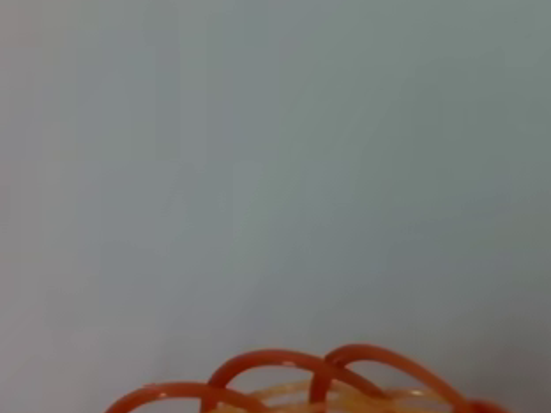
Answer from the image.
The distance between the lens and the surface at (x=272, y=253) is 32.5 centimetres.
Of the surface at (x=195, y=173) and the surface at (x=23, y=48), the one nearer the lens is the surface at (x=195, y=173).
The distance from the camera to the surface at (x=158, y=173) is 37.1 centimetres.
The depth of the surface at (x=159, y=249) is 35.4 centimetres.
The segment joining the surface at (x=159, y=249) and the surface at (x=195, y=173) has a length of 2.8 centimetres.
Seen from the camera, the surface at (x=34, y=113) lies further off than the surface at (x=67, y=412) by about 8.2 centimetres.
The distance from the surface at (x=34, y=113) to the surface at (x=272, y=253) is 14.6 centimetres.
